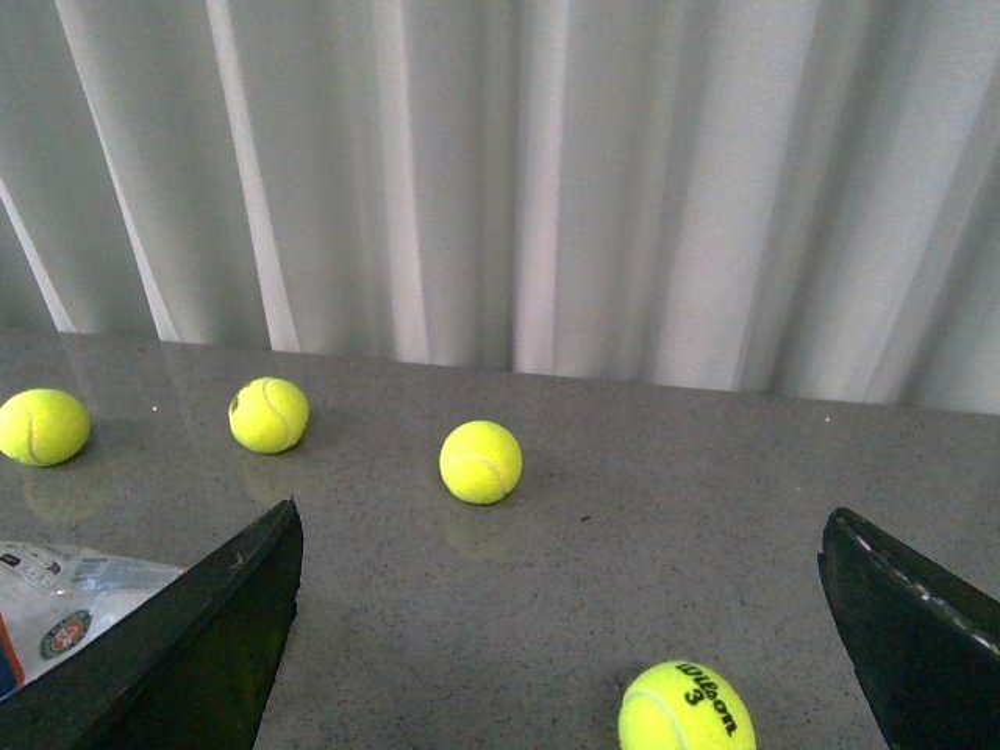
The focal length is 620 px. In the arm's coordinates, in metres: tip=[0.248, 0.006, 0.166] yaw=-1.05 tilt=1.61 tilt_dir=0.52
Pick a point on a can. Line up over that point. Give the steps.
Can: at (64, 600)
Going straight down, the gripper lands: below the picture
Gap right in the picture ≈ -0.254 m
Gap up in the picture ≈ 0.168 m
Picture right, in the arm's axes = (cos(yaw), sin(yaw)) = (cos(-1.05), sin(-1.05)) = (0.498, -0.867)
Picture up, in the arm's axes = (-sin(yaw), cos(yaw)) = (0.867, 0.498)
Move = gap right × picture right + gap up × picture up = -0.254 × (0.498, -0.867) + 0.168 × (0.867, 0.498) = (0.019, 0.304) m
Target = tip + move = (0.248, 0.006) + (0.019, 0.304) = (0.267, 0.310) m
Length of the move = √(0.019² + 0.304²) = 0.305 m
Lined up before moving (within 0.02 m)? 0.305 ≥ 0.02, so no
